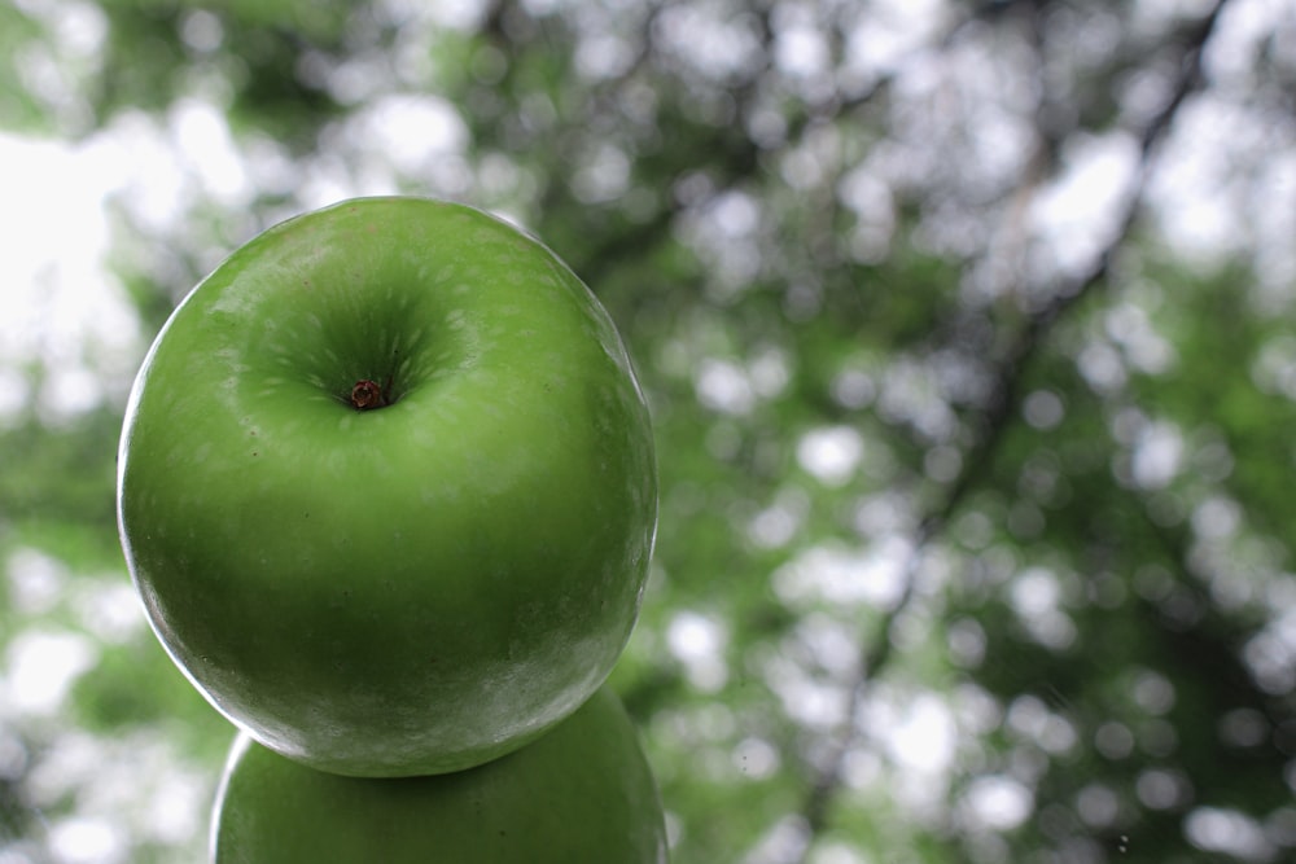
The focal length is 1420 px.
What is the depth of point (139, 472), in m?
0.194
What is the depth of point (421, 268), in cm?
21.5
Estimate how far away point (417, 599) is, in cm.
18.7
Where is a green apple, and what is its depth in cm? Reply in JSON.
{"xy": [390, 488], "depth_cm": 18.9}
